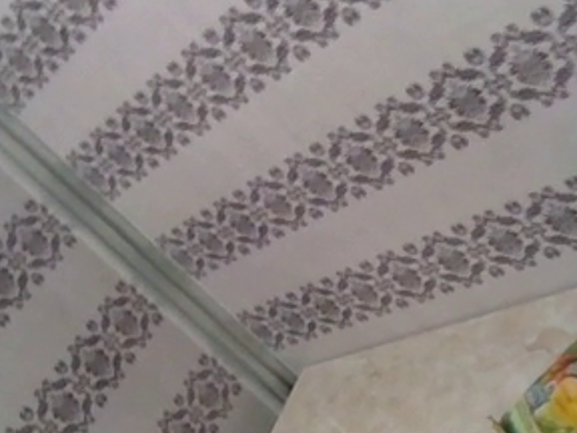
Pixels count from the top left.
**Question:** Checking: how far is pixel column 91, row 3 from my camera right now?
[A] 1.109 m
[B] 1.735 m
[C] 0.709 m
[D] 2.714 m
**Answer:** C

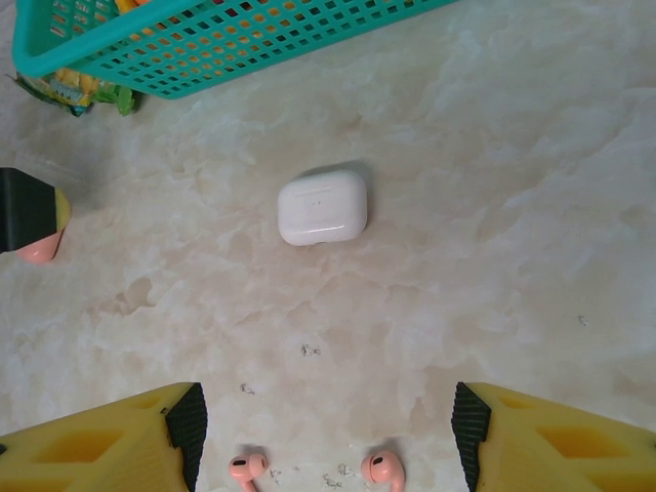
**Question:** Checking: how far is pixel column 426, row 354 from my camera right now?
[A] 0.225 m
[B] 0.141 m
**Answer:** A

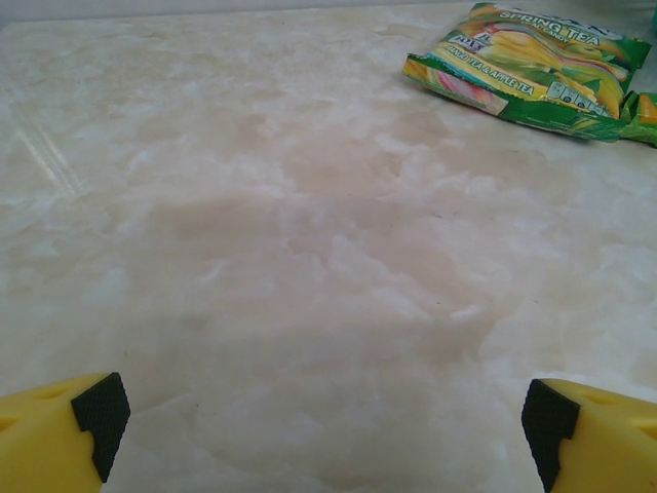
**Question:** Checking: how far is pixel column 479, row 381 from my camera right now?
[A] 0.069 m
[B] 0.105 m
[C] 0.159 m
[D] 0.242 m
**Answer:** C

